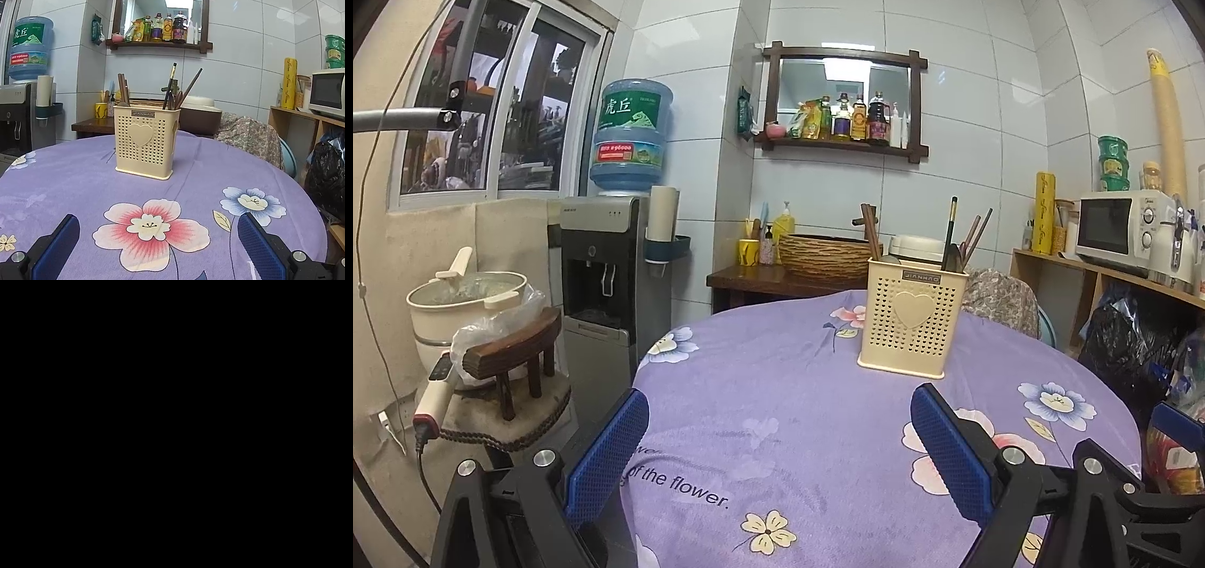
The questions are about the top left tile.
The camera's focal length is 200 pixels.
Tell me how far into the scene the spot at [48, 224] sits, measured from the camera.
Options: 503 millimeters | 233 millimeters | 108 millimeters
233 millimeters
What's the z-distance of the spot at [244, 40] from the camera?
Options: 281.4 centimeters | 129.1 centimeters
129.1 centimeters
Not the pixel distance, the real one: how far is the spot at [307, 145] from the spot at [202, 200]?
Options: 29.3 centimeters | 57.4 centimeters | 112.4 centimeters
112.4 centimeters
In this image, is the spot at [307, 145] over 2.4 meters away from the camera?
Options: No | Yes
No
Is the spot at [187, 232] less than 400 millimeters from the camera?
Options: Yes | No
Yes
